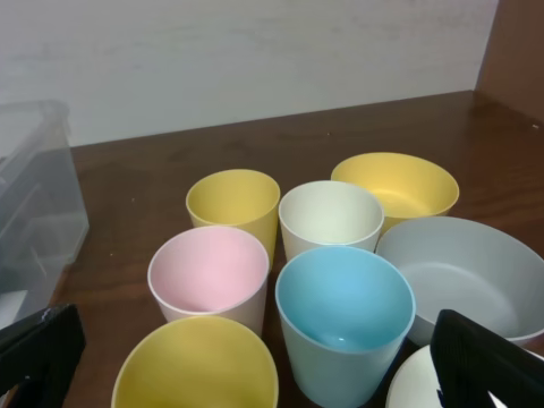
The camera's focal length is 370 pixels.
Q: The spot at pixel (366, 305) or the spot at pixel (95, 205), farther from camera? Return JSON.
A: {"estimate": "spot at pixel (95, 205)"}
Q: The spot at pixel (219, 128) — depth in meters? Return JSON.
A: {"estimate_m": 0.60}
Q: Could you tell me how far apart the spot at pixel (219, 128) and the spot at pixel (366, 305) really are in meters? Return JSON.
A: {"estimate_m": 0.43}
